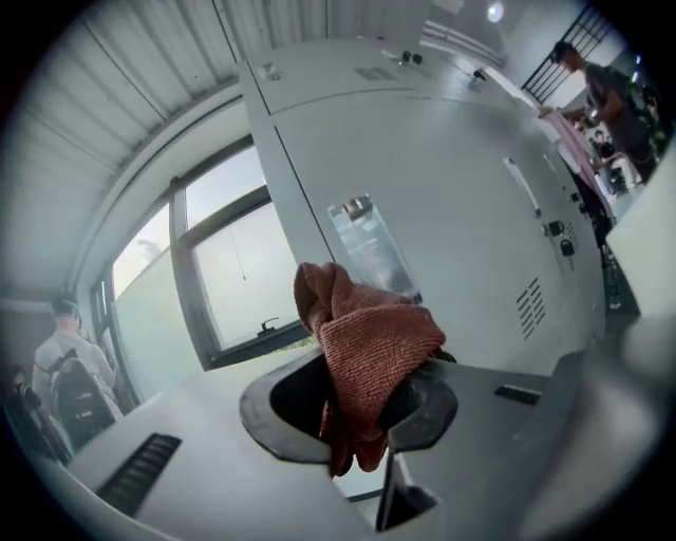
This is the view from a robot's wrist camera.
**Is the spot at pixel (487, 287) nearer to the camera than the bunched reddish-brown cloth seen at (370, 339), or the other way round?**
the bunched reddish-brown cloth seen at (370, 339)

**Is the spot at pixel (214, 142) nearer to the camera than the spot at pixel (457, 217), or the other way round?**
the spot at pixel (457, 217)

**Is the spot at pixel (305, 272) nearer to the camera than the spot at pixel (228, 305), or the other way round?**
the spot at pixel (305, 272)

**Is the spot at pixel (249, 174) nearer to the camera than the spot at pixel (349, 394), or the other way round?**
the spot at pixel (349, 394)

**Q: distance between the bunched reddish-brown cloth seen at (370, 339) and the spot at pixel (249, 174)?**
~135.9 centimetres

